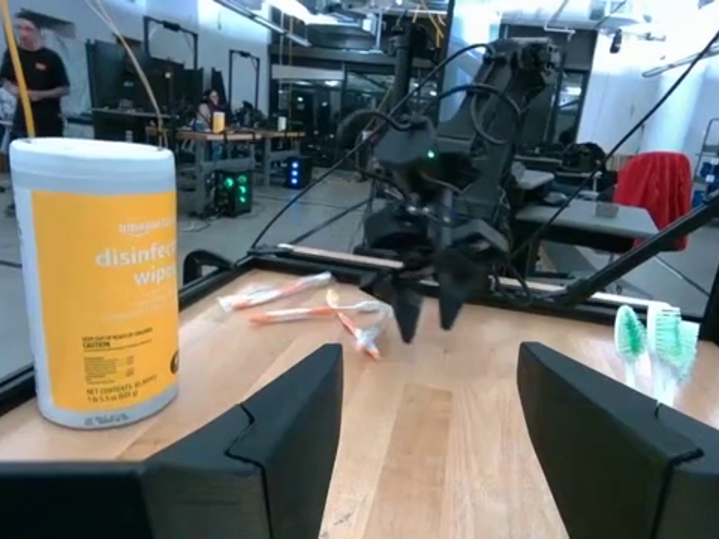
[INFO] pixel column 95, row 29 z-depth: 5.317 meters
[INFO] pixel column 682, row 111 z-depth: 4.781 meters
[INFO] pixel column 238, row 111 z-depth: 5.526 meters
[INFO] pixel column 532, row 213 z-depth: 1.309 meters
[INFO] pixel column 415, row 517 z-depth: 0.326 meters
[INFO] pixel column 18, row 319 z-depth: 2.427 meters
